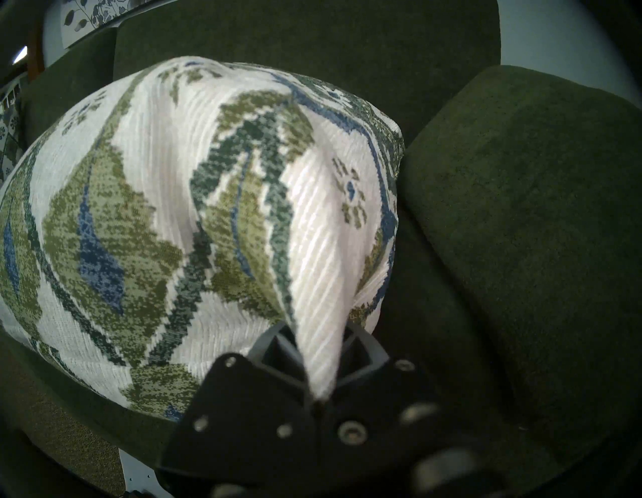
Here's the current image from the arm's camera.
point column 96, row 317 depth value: 10 cm
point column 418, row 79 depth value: 42 cm
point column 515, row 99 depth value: 22 cm
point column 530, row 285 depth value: 14 cm
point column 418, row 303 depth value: 26 cm
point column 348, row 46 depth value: 42 cm
